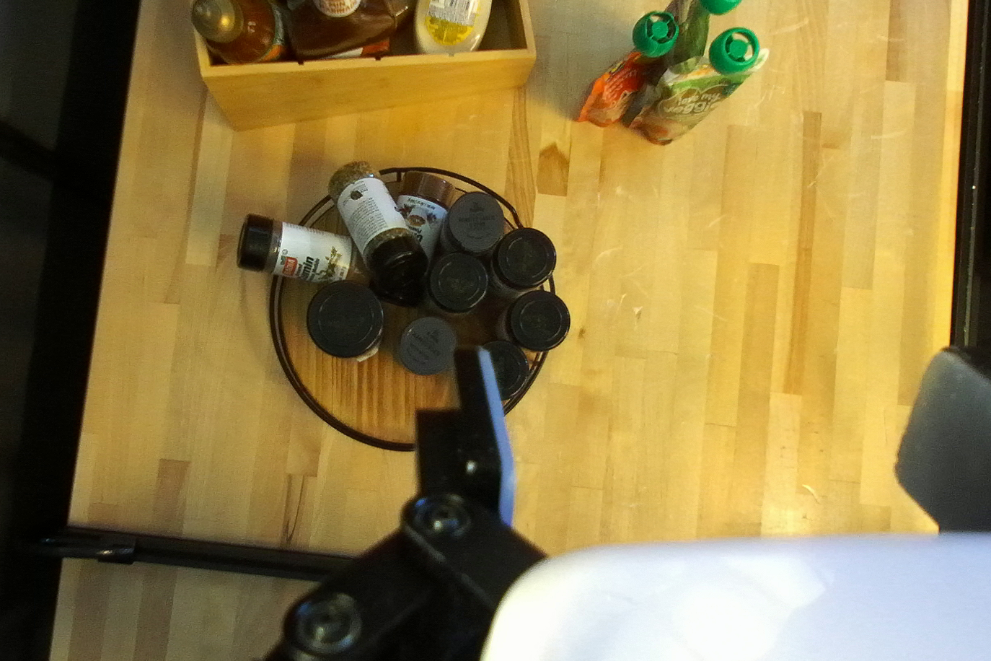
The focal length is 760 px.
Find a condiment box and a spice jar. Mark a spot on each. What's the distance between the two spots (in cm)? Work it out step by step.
Condiment box: at (269, 93), depth ≈ 62.3 cm
Spice jar: at (384, 239), depth ≈ 57.1 cm
Difference in the image plane ≈ 15.8 cm
Depth difference = 62.3 − 57.1 = 5.2 cm
Straight-line distance = √(difference in the image plane² + depth difference²) = √(15.8² + 5.2²) = 16.6 cm
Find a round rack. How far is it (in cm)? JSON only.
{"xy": [365, 396], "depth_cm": 66.3}
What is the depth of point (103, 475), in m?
0.674
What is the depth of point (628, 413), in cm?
67.4
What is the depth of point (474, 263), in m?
0.550
